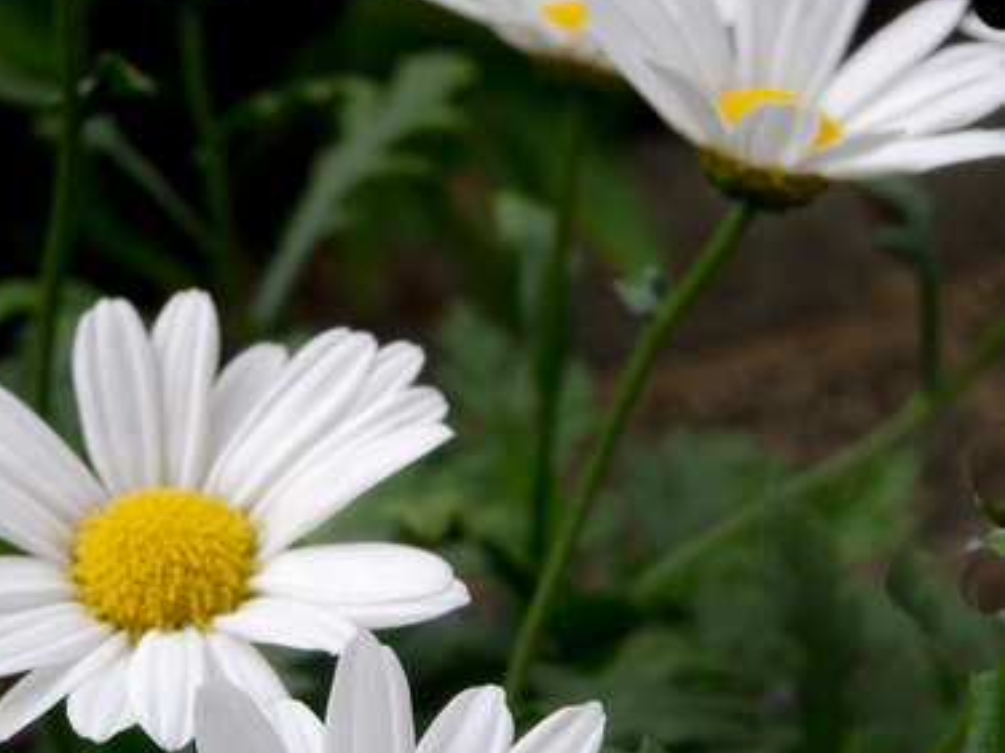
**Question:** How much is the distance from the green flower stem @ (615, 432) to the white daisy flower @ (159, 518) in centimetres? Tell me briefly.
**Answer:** roughly 4.2 cm

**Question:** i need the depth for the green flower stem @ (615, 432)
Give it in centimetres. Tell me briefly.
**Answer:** Around 24.1 cm.

